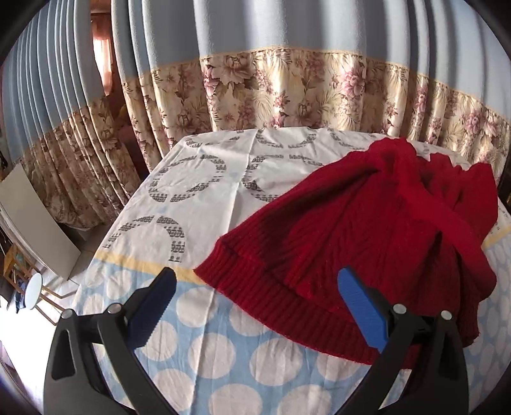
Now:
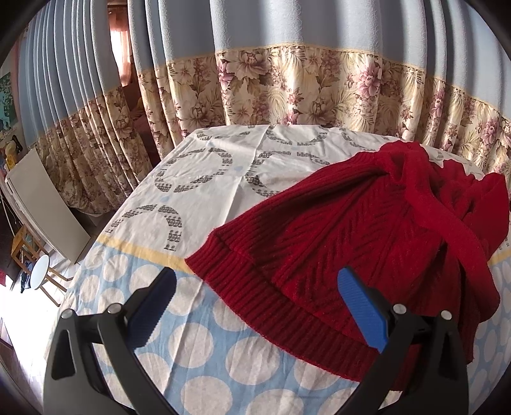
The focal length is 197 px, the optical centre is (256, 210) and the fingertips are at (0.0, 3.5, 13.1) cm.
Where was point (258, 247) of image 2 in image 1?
[267, 251]
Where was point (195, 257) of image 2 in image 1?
[204, 267]
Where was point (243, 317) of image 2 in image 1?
[263, 320]
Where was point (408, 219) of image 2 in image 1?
[402, 213]
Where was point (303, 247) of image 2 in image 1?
[309, 247]
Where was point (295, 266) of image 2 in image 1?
[305, 266]
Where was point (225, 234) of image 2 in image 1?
[232, 241]
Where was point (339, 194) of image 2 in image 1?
[336, 193]
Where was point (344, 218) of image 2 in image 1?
[343, 216]
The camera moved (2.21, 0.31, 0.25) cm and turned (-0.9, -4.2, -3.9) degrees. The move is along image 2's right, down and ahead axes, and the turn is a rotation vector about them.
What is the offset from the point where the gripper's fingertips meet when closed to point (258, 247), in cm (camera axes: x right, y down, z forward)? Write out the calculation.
In image 1: (267, 251)
Lens distortion: small
Corrected for the turn = (267, 251) rotated by (0.9, 4.2, 3.9) degrees = (279, 249)
Parallax in x = 279 - 258 = 21 px
Pixels from centre = 279 - 256 = 23 px
Depth = (focal length * move right - pixels from centre * move ahead) / parallax = (197 * 2.21 - 23 * 0.25) / 21 = (435.37 - 5.75) / 21 = 429.62 / 21 = 20.5 cm
Right of the camera = (x - centre x) * depth / focal length = (258 - 256) * 20.5 / 197 = 0.2 cm
Down from the camera = (y - centre y) * depth / focal length = (247 - 210) * 20.5 / 197 = 3.9 cm
Offset = (right, down, depth) - fingertips = (0.2, 3.9, 20.5) - (0.0, 3.5, 13.1) = (0.2, 0.4, 7.4) cm
Between the fingers? no
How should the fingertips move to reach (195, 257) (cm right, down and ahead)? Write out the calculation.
In image 1: (204, 267)
Lens distortion: small
Corrected for the turn = (204, 267) rotated by (0.9, 4.2, 3.9) degrees = (216, 260)
Parallax in x = 216 - 195 = 21 px
Pixels from centre = 216 - 256 = -40 px
Depth = (focal length * move right - pixels from centre * move ahead) / parallax = (197 * 2.21 - (-40) * 0.25) / 21 = (435.37 - (-10)) / 21 = 445.37 / 21 = 21.2 cm
Right of the camera ~ -6.9 cm
Down from the camera ~ 5.4 cm
Offset = (right, down, depth) - fingertips = (-6.9, 5.4, 21.2) - (0.0, 3.5, 13.1) = (-6.9, 1.9, 8.1) cm
Between the fingers? no
